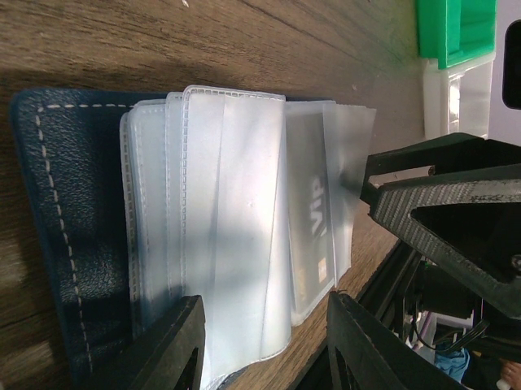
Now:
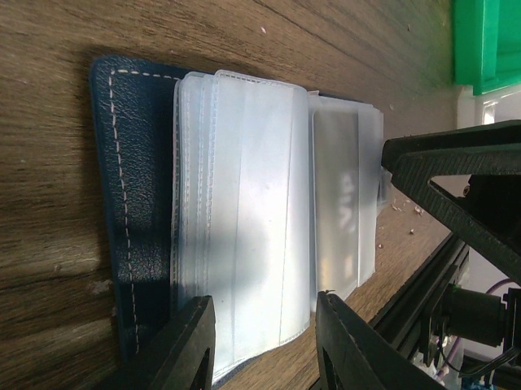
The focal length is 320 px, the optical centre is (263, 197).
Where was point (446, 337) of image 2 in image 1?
[419, 313]
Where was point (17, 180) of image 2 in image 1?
out of view
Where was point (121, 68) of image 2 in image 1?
moved
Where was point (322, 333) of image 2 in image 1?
on the gripper
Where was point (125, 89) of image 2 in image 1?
moved
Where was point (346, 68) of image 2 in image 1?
[299, 47]
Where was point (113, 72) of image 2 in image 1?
moved
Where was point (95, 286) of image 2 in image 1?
moved
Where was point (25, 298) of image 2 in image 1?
out of view
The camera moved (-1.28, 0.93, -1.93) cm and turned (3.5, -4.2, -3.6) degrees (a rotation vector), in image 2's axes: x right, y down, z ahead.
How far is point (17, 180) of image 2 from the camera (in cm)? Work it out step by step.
Same point in image 1: out of view, so can't triangulate
Depth ~ 6.4 cm
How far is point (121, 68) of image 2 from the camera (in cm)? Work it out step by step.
Same point in image 1: it moved, so can't triangulate
Depth ~ 7.4 cm
